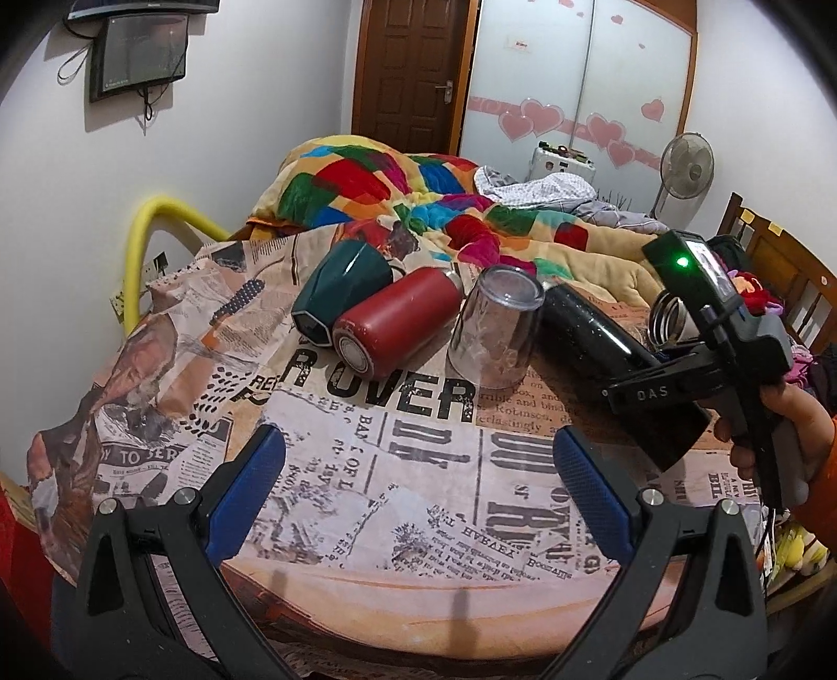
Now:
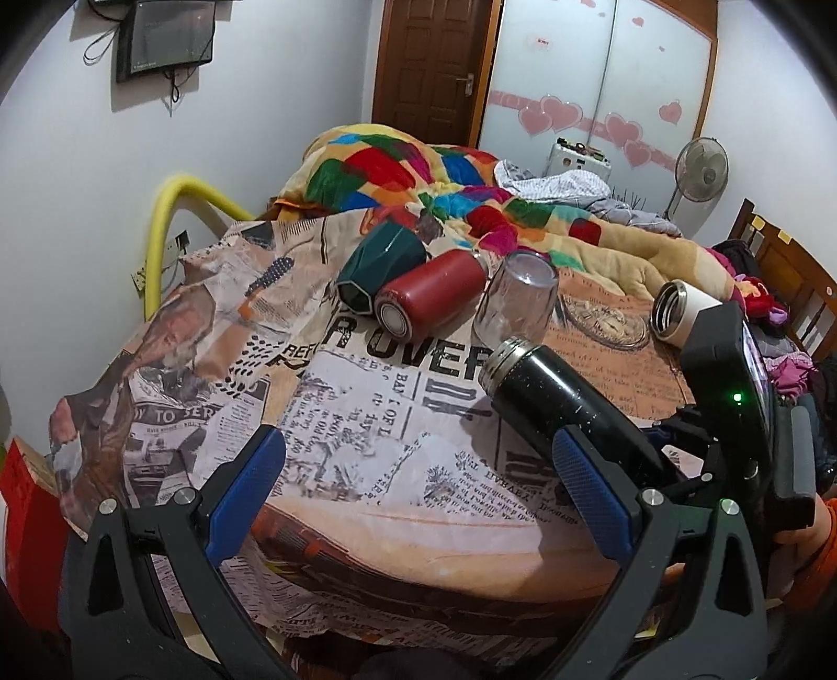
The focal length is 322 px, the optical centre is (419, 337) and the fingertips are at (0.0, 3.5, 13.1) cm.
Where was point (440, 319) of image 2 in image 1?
[410, 348]
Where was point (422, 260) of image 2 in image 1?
[388, 281]
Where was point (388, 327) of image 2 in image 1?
[349, 362]
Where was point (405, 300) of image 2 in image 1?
[363, 332]
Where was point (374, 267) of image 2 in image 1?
[332, 294]
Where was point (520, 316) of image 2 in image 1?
[500, 342]
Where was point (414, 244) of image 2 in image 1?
[377, 264]
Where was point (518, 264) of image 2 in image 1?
[494, 283]
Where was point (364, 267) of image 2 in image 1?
[320, 294]
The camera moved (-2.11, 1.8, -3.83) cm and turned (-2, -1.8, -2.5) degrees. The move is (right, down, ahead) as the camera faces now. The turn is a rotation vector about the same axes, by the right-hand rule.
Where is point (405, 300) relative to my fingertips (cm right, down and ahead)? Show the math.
In image 1: (363, 332)
Lens distortion: small
With the camera's turn undone = (363, 332) rotated by (2, 1.8, 2.5) degrees = (374, 319)
Disparity in x = 374 - 405 = -31 px
Pixels from centre = 374 - 419 = -45 px
Depth = (focal length * move right - pixels from centre * move ahead) / disparity = (322 * (-2.11) - (-45) * (-3.83)) / (-31) = (-679.42 - 172.35) / (-31) = -851.77 / (-31) = 27.5 cm
Right of the camera = (x - centre x) * depth / focal length = (405 - 419) * 27.5 / 322 = -1.2 cm
Down from the camera = (y - centre y) * depth / focal length = (300 - 337) * 27.5 / 322 = -3.2 cm
Offset = (right, down, depth) - fingertips = (-1.2, -3.2, 27.5) - (0.0, 3.5, 13.1) = (-1.2, -6.7, 14.4) cm
Between the fingers? no
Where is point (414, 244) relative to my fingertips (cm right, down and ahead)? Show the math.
In image 1: (377, 264)
Lens distortion: small
With the camera's turn undone = (377, 264) rotated by (2, 1.8, 2.5) degrees = (390, 251)
Disparity in x = 390 - 414 = -24 px
Pixels from centre = 390 - 419 = -29 px
Depth = (focal length * move right - pixels from centre * move ahead) / disparity = (322 * (-2.11) - (-29) * (-3.83)) / (-24) = (-679.42 - 111.07) / (-24) = -790.49 / (-24) = 32.9 cm
Right of the camera ≈ -0.6 cm
Down from the camera ≈ -9.8 cm
Offset = (right, down, depth) - fingertips = (-0.6, -9.8, 32.9) - (0.0, 3.5, 13.1) = (-0.6, -13.3, 19.8) cm
Between the fingers? no
